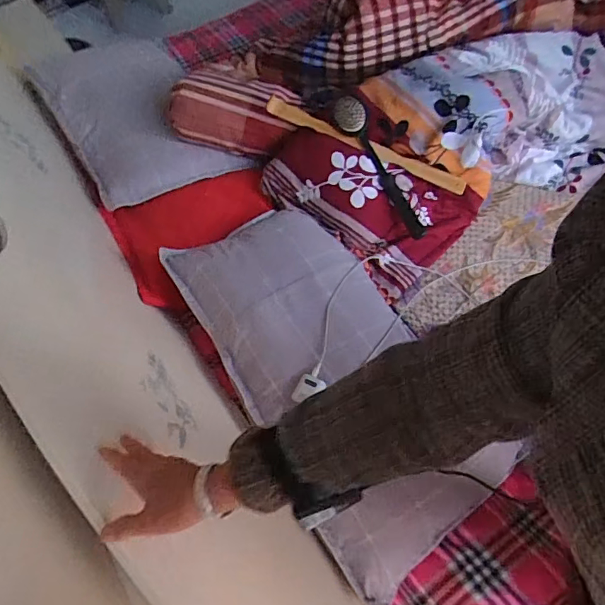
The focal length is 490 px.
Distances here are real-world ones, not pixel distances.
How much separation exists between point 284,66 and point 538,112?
1.990ft

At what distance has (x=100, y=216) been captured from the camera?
107.7cm

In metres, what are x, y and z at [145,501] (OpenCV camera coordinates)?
(-0.150, 0.190, 0.479)

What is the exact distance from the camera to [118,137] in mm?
1121

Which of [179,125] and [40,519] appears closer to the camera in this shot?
[40,519]

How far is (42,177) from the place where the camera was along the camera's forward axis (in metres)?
1.028

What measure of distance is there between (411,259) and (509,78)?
0.423 m

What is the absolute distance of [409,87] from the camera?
1046 millimetres

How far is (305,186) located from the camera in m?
1.042

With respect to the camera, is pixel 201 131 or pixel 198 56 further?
pixel 198 56

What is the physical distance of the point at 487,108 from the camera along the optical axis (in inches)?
37.77

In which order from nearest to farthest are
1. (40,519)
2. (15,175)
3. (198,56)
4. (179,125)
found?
(40,519), (15,175), (179,125), (198,56)

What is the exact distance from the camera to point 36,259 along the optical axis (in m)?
0.879

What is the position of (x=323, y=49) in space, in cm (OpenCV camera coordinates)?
(5.0, -59.9, 114.5)

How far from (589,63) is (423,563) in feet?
3.928

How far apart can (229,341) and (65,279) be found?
309mm

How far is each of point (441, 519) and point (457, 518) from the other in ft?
0.096

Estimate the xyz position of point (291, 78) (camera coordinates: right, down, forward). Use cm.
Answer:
(-2.7, -55.8, 120.9)

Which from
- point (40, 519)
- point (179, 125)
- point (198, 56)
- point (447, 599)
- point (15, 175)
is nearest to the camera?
point (40, 519)

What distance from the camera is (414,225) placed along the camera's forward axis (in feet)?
3.406

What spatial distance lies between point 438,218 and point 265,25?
107.9cm

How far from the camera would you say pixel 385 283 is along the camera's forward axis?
3.367 feet

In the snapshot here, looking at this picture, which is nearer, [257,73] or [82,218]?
[82,218]
